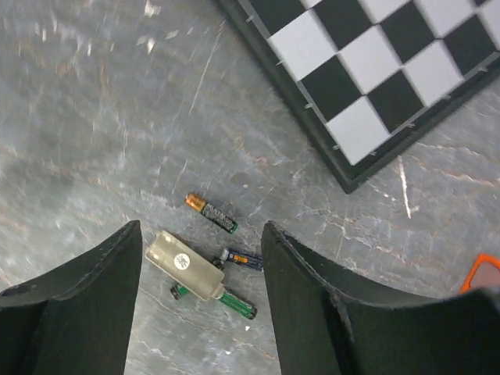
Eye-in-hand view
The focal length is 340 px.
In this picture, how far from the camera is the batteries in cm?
24.9

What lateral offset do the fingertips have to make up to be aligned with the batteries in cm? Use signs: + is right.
+0.7

